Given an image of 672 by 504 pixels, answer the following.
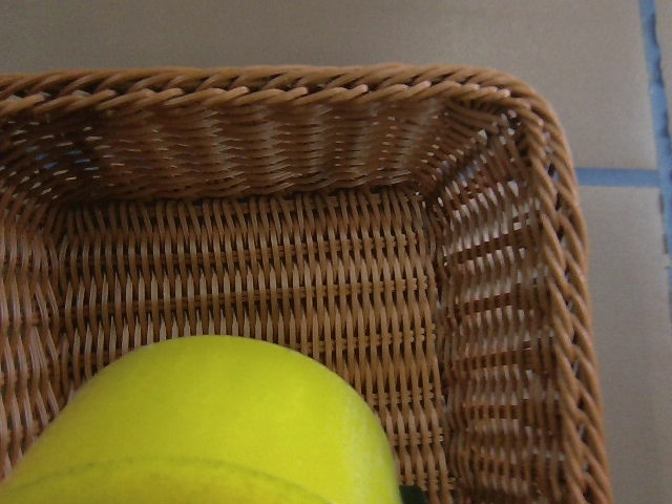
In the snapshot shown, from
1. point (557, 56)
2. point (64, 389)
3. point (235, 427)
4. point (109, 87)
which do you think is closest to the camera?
point (235, 427)

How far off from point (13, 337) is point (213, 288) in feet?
0.274

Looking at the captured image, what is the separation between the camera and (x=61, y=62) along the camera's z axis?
0.795 ft

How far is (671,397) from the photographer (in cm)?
24.7

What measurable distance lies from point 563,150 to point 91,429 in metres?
0.178

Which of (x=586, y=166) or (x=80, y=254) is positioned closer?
(x=80, y=254)

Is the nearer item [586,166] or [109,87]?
[109,87]

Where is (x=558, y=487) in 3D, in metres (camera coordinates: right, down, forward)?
(0.081, 0.085, 0.178)

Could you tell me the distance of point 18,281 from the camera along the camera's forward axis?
0.207 metres

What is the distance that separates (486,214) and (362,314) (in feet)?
0.241

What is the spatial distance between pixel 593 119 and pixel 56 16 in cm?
28.5

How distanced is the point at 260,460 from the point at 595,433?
137mm

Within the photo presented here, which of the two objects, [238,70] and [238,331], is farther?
[238,331]

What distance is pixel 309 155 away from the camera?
0.708 ft

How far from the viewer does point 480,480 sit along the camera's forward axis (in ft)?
0.692

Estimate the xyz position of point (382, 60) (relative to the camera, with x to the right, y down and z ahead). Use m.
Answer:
(0.024, -0.103, 0.257)

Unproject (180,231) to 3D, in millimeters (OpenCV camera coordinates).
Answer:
(-74, -11, 233)

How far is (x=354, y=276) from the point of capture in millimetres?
235

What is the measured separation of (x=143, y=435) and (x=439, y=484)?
6.82 inches

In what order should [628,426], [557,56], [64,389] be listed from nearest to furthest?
[64,389] < [628,426] < [557,56]

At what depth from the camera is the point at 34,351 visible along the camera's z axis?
210mm

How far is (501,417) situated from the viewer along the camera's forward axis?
20.2 cm

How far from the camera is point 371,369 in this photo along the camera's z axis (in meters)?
0.232
